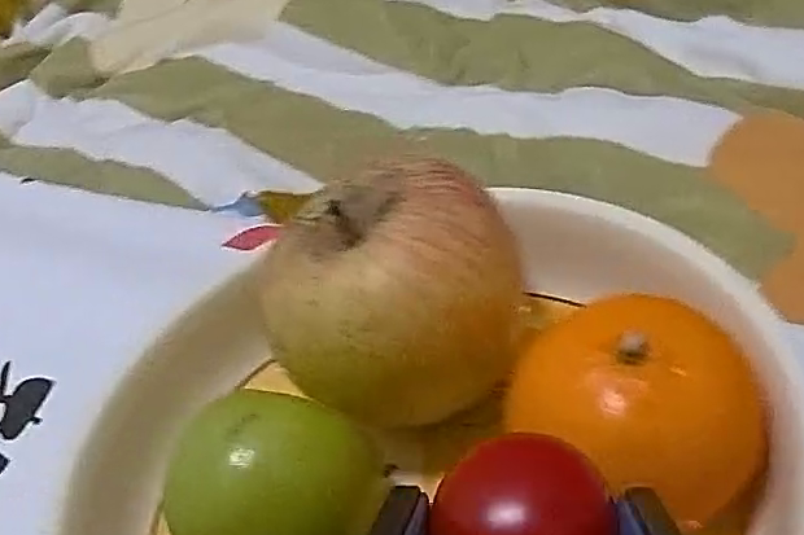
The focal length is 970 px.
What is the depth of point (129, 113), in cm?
80.6
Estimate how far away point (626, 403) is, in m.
0.21
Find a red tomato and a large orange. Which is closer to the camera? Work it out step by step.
Red tomato: pixel (524, 516), depth ~ 13.0 cm
Large orange: pixel (646, 387), depth ~ 20.9 cm
Compare the depths: 13.0 < 20.9
Closer: red tomato
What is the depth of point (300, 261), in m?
0.24
